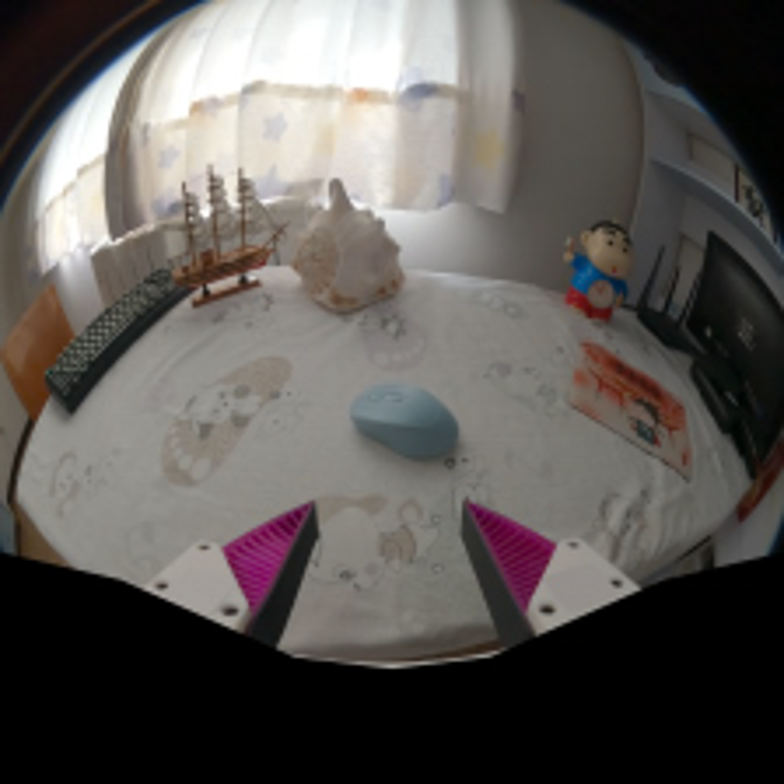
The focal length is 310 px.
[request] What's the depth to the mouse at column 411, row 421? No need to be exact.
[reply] 0.26 m from the camera.
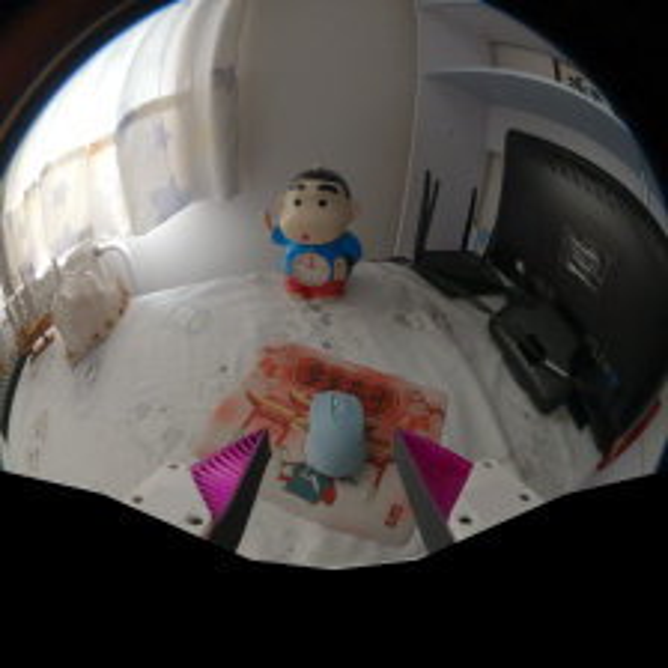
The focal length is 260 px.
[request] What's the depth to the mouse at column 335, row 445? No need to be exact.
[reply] 0.23 m from the camera.
